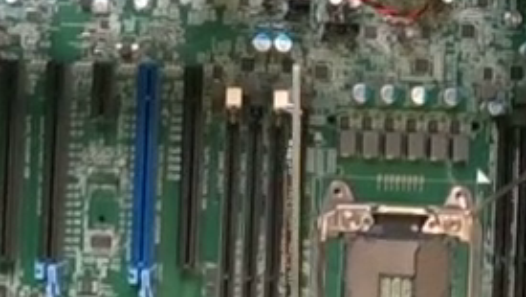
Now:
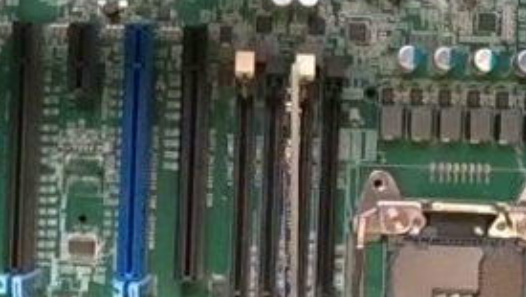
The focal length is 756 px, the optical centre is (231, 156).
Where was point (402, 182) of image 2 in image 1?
[356, 190]
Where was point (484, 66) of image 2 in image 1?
[419, 99]
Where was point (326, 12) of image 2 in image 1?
[296, 55]
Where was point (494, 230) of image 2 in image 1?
[426, 228]
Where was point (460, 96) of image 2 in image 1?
[400, 123]
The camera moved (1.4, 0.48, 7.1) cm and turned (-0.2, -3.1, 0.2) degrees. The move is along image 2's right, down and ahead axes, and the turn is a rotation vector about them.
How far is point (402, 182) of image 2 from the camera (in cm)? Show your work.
In image 1: (356, 190)
Lens distortion: small
Without the rotation = (356, 190) rotated by (0.2, 3.1, -0.2) degrees = (399, 187)
Shift in y = 187 − 182 = 5 px, too small to triangulate
Depth by eye ≈ 27.0 cm
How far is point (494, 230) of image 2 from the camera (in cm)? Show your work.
In image 1: (426, 228)
Lens distortion: small
Without the rotation = (426, 228) rotated by (0.2, 3.1, -0.2) degrees = (470, 226)
Shift in x = 470 − 494 = -24 px
Pixels from centre = 470 − 231 = 239 px
Depth = (focal length × move right − pixels from centre × move ahead) / shift = (756 × 1.4 − 239 × 7.1) / (-24) = (1058.4 − 1696.9) / (-24) = -638.5 / (-24) = 26.6 cm
